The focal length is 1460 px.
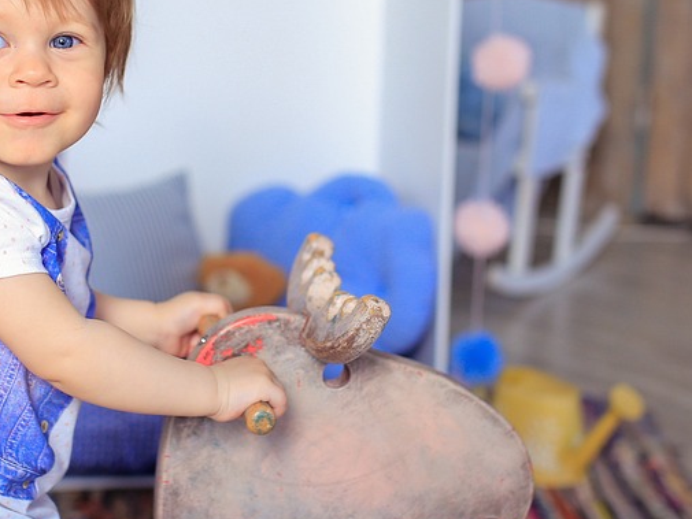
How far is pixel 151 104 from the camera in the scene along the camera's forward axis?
238cm

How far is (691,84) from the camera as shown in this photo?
4322mm

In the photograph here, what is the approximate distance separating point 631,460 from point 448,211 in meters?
0.51

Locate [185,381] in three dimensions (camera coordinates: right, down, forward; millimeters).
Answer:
(-124, 94, 1120)

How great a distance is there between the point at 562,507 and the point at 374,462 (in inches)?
42.5

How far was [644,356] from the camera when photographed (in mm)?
3065

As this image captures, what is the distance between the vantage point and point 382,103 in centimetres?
255

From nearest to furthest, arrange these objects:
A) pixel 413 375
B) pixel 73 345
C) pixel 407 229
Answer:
1. pixel 73 345
2. pixel 413 375
3. pixel 407 229

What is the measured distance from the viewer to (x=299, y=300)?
123cm

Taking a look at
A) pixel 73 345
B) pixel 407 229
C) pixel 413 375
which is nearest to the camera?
pixel 73 345

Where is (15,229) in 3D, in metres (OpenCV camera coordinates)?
(-0.25, -0.02, 1.07)

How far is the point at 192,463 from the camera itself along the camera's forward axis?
4.01 ft

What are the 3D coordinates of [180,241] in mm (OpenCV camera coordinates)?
(-261, -28, 2278)

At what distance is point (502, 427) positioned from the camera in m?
1.30

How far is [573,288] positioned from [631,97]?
1034 mm

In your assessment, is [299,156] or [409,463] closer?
[409,463]

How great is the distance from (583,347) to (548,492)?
2.62 ft

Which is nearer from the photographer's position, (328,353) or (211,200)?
(328,353)

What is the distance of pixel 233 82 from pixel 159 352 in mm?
1384

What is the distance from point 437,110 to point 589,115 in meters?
1.40

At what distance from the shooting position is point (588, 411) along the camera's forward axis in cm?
268

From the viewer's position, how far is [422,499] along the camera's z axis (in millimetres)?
1292

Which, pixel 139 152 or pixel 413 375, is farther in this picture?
pixel 139 152
